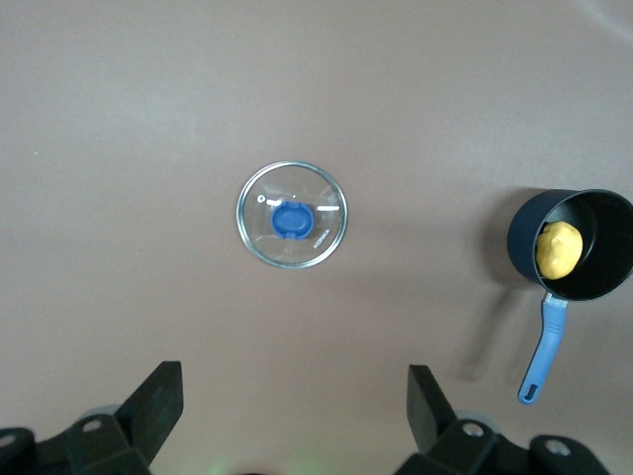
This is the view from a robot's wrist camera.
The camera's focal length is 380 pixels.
Do you think the lid is too wide for the gripper fingers if they open to 8 cm?
Options: Yes | No

Yes

For the pot at (605, 272), the stationary target, which direction must the lid be moved horizontally in the image?
Options: left | right

right

To get to the lid, must the potato move right or left in the picture?
Options: right | left

left

